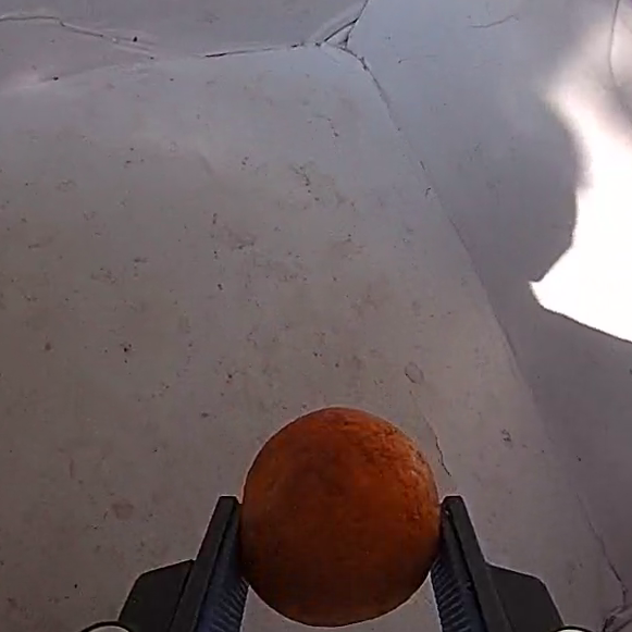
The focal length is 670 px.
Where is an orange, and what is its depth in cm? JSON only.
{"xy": [337, 518], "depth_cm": 10.2}
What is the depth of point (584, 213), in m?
0.188
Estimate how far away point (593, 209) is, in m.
0.185
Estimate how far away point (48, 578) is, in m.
0.149
